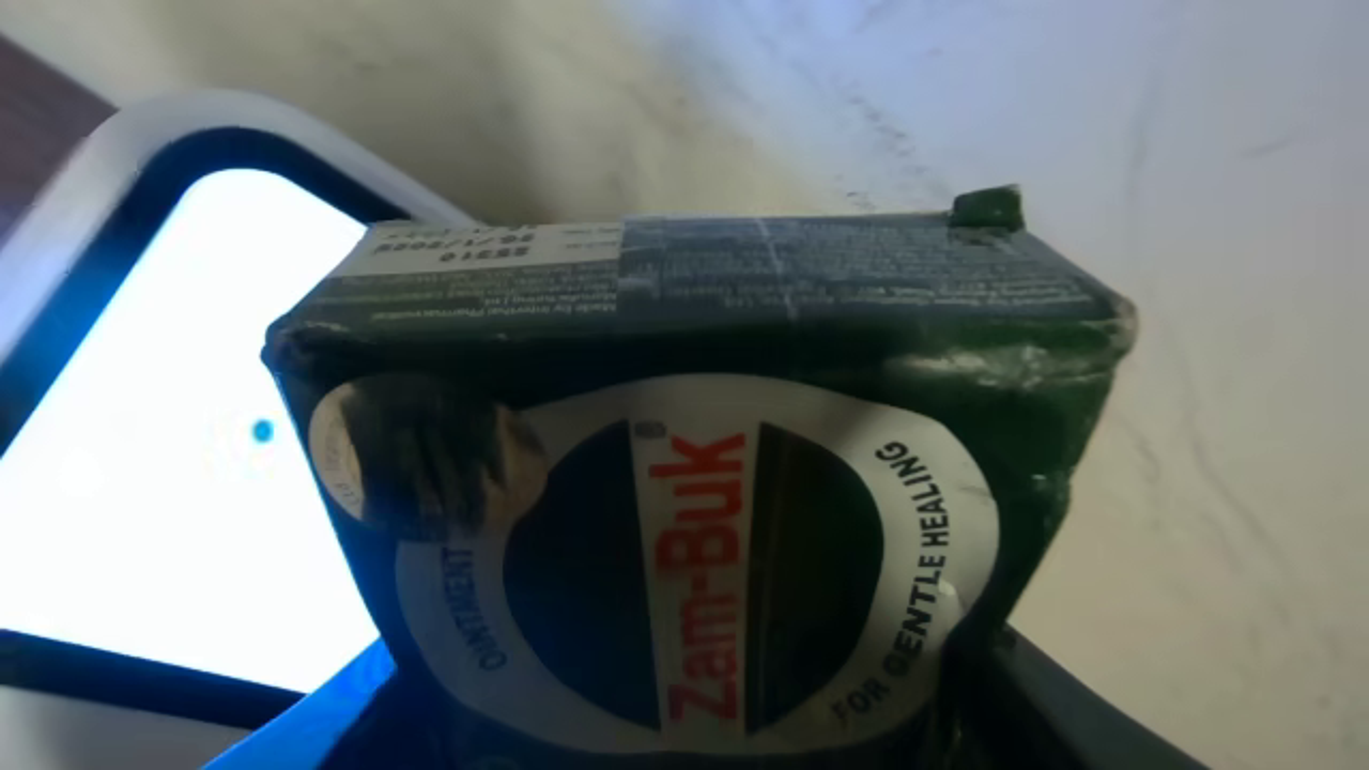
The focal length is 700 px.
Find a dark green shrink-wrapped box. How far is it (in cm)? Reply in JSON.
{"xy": [696, 439], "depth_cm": 5.5}
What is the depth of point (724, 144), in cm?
16.5
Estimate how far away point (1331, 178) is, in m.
0.15
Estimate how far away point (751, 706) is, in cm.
6.8
